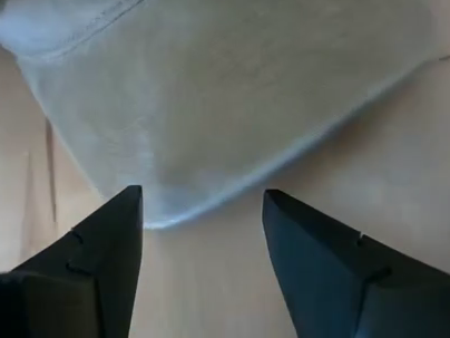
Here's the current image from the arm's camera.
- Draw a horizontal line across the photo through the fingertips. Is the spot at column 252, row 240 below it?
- yes
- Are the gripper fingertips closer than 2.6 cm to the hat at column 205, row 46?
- no
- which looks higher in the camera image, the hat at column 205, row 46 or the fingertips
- the hat at column 205, row 46
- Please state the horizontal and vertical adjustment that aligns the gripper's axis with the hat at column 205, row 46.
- right: 0.2 cm, then up: 4.2 cm
